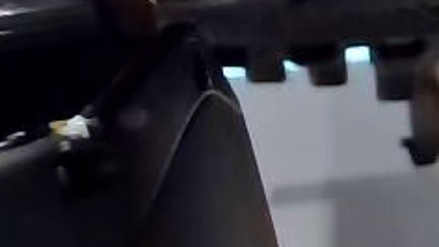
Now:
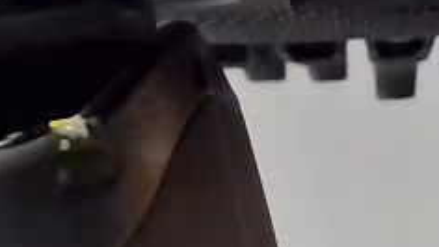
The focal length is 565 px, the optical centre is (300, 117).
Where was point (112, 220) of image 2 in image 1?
on the gripper
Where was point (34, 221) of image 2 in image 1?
on the gripper
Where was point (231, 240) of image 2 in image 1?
on the gripper
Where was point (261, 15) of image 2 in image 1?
on the gripper
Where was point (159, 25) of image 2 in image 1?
on the gripper
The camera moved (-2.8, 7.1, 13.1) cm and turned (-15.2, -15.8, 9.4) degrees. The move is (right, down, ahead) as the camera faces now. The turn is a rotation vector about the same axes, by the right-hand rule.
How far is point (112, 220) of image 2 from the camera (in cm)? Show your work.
Match in image 1: it moves with the camera, so can't triangulate
Estimated depth ≈ 6.0 cm
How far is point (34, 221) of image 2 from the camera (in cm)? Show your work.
Match in image 1: it moves with the camera, so can't triangulate
Estimated depth ≈ 5.7 cm
